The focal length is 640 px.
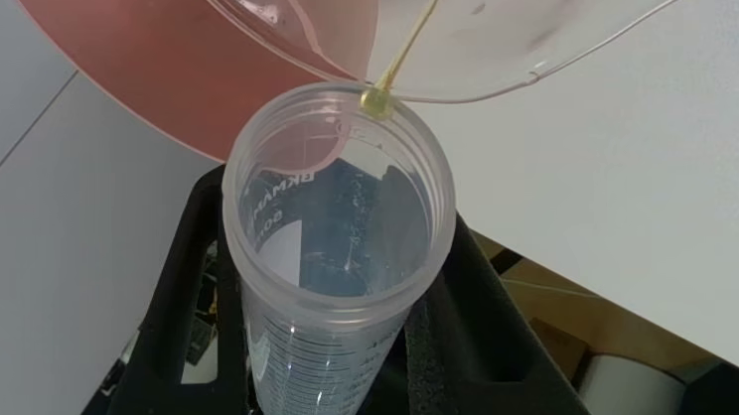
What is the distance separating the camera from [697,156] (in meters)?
0.261

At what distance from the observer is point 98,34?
0.260 m

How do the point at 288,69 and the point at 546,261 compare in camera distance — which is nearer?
the point at 288,69

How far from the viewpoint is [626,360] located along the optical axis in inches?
87.41

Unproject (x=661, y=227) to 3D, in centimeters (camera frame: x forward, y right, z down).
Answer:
(30.8, 12.7, 0.9)

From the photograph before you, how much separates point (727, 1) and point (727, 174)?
3.22 inches

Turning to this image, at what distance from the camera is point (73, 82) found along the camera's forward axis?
408 millimetres

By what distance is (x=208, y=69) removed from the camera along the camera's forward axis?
278 millimetres

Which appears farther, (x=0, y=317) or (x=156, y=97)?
(x=0, y=317)

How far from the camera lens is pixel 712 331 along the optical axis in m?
0.362

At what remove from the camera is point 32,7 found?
23.8cm

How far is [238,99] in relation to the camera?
275 mm

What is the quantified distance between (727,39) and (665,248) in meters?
0.131

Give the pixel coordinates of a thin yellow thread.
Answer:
(419, 25)

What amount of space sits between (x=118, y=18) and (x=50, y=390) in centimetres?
48.3

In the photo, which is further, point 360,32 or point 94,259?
point 94,259

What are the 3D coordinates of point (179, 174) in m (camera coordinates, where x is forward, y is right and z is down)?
(0.647, -0.198, -0.035)

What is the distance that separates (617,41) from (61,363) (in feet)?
1.887
